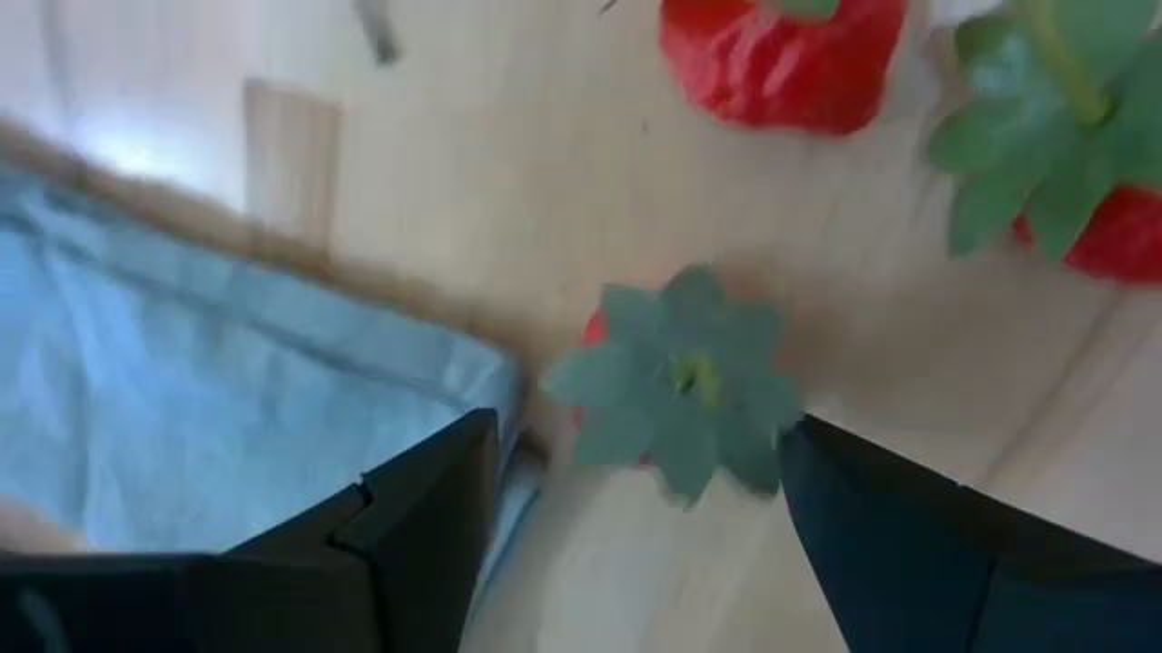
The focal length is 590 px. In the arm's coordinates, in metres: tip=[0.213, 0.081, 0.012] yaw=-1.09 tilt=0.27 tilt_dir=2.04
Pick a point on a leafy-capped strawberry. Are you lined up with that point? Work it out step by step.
Leafy-capped strawberry: pixel (681, 380)
Spot straight below the gripper: (640, 434)
Offset right in the image ≈ 0.008 m
Offset up in the image ≈ 0.016 m
Image right, in the arm's axes = (cos(yaw), sin(yaw)) = (cos(-1.09), sin(-1.09)) = (0.462, -0.887)
Image up, in the arm's axes = (-sin(yaw), cos(yaw)) = (0.887, 0.462)
Move = offset right × image right + offset up × image up = 0.008 × (0.462, -0.887) + 0.016 × (0.887, 0.462) = (0.018, 0.000) m
Target = tip + move = (0.213, 0.081) + (0.018, 0.000) = (0.231, 0.081) m
Length of the move = √(0.018² + 0.000²) = 0.018 m
Lined up (within 0.02 m)? 0.018 < 0.02, so yes
